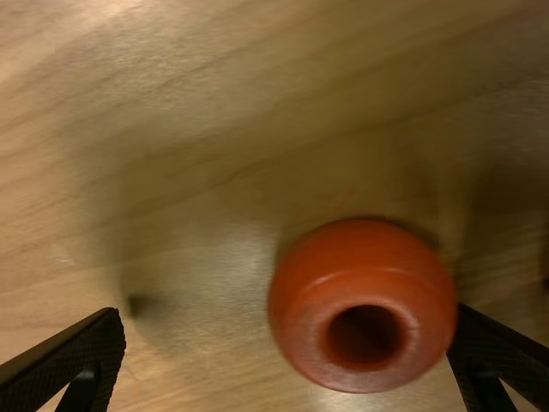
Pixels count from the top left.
pixel (94, 366) depth (cm) ... 7
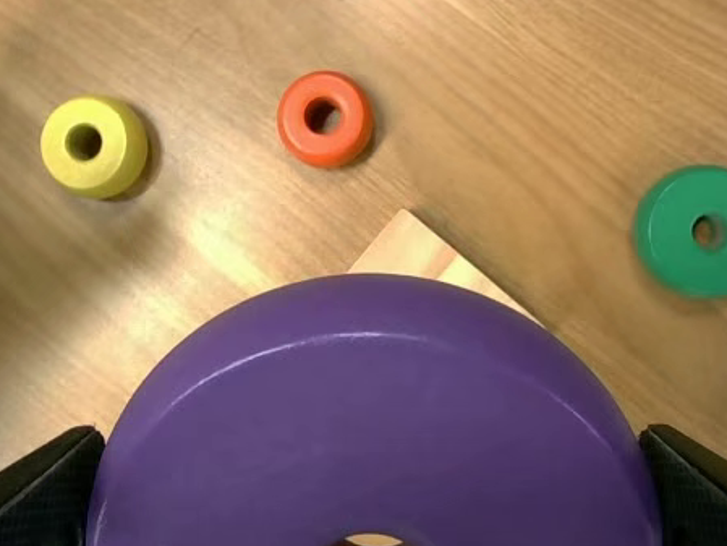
pixel (36, 371) depth (cm) ... 32
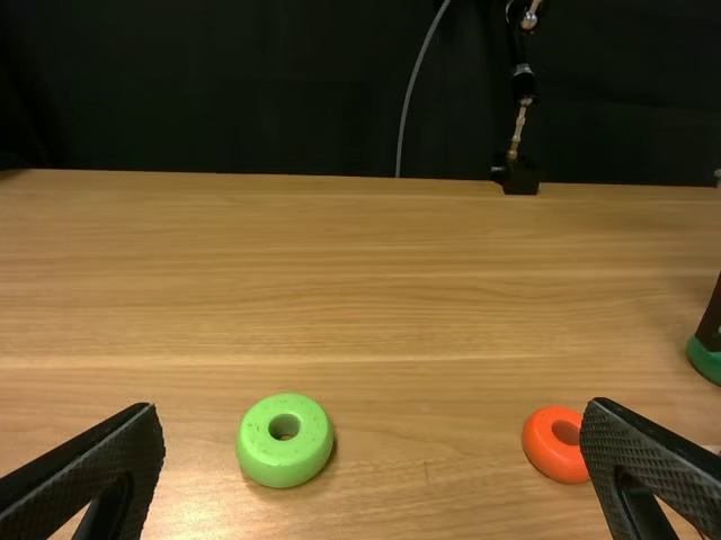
pixel (83, 39) depth (cm) ... 58
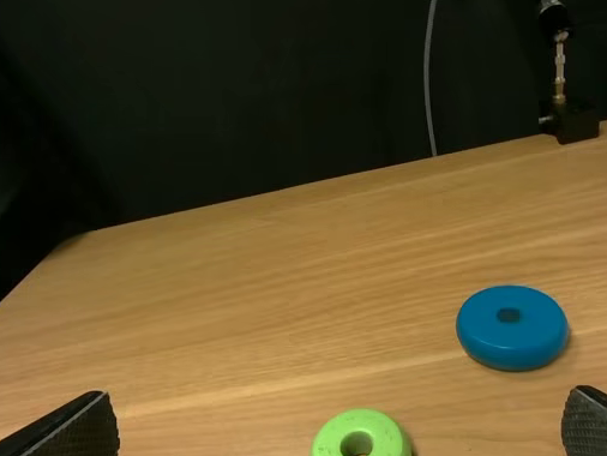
pixel (576, 264) depth (cm) ... 34
